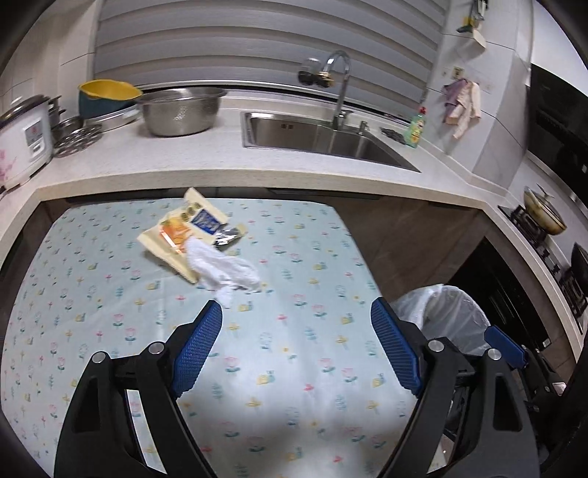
Work out how far pixel (414, 172) is from the camera's viewpoint. In centimeters, please. Return JSON.
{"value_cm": 63.7}
At what distance from the camera does the flowered tablecloth at (294, 368) appear? In centimeters, please. Return JSON.
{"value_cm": 23.1}
Distance from pixel (280, 315) to the sink at (323, 138)? In centimeters, please. Return JSON.
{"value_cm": 81.2}
Order pixel (358, 416) and the bin at (448, 316) by distance to the camera: which is closest? Return JSON.
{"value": "pixel (358, 416)"}
Estimate the camera's range to pixel (232, 342). In centimeters, please. Return JSON.
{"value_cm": 24.1}
Looking at this photo, what's the depth of the crumpled white tissue at (224, 272)? In centimeters, please. Return JSON.
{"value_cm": 26.8}
I want to know how far the crumpled white tissue at (224, 272) is from the flowered tablecloth at (294, 368). In centimeters, please. Return JSON.
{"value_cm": 14.3}
Looking at this photo, what's the depth of the yellow snack wrapper at (184, 230)? In centimeters, please. Return JSON.
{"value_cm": 31.1}
